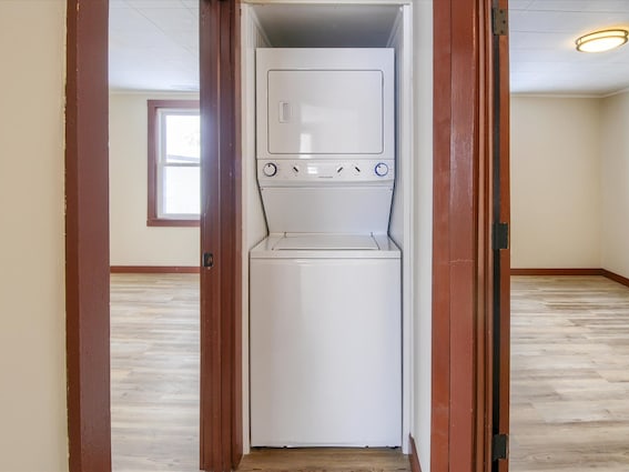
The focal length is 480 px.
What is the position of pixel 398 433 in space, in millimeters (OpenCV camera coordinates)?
(388, 910, 2220)

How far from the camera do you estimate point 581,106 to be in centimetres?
613

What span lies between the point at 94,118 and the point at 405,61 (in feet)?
5.36

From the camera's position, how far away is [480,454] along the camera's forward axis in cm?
144

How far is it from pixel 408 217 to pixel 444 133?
24.2 inches

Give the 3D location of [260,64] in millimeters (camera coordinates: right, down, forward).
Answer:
(-273, -856, 2402)

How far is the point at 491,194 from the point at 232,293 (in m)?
1.10

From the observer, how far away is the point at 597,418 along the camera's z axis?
100 inches

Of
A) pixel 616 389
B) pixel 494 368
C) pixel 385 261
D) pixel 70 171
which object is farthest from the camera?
pixel 616 389

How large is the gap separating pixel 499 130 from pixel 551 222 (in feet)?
18.0

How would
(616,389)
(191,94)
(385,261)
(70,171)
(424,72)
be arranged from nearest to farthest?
(70,171) → (424,72) → (385,261) → (616,389) → (191,94)

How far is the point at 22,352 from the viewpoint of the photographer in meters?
0.71

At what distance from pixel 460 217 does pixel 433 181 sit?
0.85 ft

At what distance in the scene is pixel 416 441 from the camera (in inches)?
80.1

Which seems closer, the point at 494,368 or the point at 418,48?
the point at 494,368

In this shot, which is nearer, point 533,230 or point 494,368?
point 494,368

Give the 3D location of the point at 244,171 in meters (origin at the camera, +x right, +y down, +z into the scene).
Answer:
(-0.32, -0.29, 2.18)

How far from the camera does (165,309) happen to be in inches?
184

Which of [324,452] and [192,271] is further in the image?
[192,271]

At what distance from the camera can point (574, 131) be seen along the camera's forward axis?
6.16 metres

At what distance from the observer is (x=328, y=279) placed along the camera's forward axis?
2185 mm

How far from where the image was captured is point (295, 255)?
2188 millimetres

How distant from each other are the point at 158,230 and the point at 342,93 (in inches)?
175
